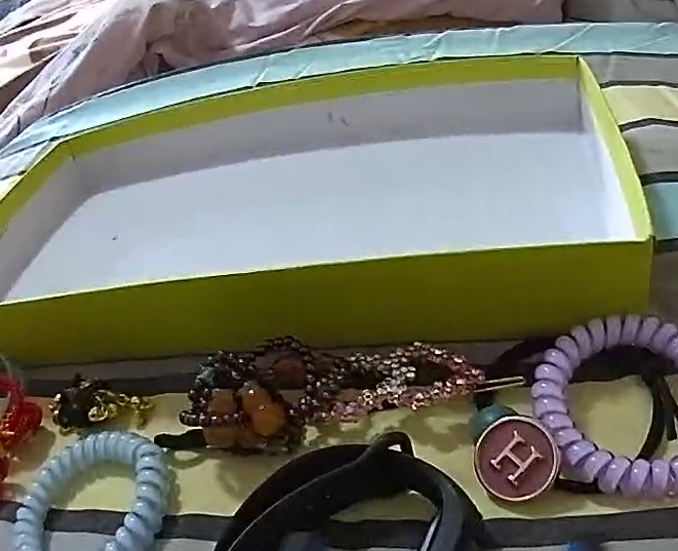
what is distance of the spot at (439, 167) to the camera
Report lengths in centimetres. Digits only.
Answer: 26.4
Which one is less deep in the scene, the spot at (576, 257) or the spot at (676, 245)?
Answer: spot at (576, 257)
Guess how far the spot at (535, 533) is from the lens. Report lengths in centimetres. Digits only.
Answer: 12.8
In this image, which is closer: the spot at (301, 114) or the spot at (393, 265)?
Answer: spot at (393, 265)
Let me know the depth of the spot at (185, 487). Report lengths in centimetres. Digits only.
Answer: 16.4
Estimate the distance that separates the spot at (535, 533) and the spot at (439, 167). Report lengths in centimetres. Digits only.
Answer: 17.0
